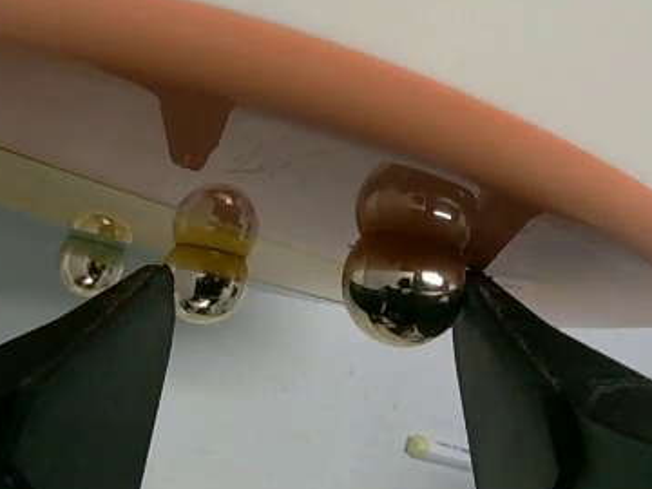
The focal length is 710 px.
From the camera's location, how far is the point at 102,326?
10.8cm

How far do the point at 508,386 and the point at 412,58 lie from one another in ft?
0.159

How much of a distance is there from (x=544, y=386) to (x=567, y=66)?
0.139 feet

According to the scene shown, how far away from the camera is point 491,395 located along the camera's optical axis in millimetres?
113

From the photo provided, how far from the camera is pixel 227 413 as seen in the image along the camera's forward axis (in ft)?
1.159

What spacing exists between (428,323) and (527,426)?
4.1 centimetres

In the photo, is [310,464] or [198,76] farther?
[310,464]

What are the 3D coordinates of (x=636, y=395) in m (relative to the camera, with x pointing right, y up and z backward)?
(0.036, -0.017, -0.082)

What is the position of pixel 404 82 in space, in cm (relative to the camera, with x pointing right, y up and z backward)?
(0.9, 1.9, -8.3)

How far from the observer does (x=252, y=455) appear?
363mm

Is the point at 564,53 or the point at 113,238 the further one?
the point at 113,238

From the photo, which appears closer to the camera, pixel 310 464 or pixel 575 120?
pixel 575 120

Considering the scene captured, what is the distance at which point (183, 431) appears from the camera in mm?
338

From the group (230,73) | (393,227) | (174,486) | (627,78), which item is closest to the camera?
(230,73)

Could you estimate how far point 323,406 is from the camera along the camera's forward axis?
390 mm

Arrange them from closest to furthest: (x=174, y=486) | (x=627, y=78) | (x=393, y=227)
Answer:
(x=627, y=78) < (x=393, y=227) < (x=174, y=486)

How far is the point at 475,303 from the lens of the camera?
0.125 metres

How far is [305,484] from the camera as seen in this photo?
0.383m

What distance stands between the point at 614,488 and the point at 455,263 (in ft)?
0.228

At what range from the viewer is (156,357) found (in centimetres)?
13.8

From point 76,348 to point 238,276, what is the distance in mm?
89

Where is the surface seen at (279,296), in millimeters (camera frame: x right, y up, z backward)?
(-24, -26, -372)

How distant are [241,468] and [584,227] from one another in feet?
0.956
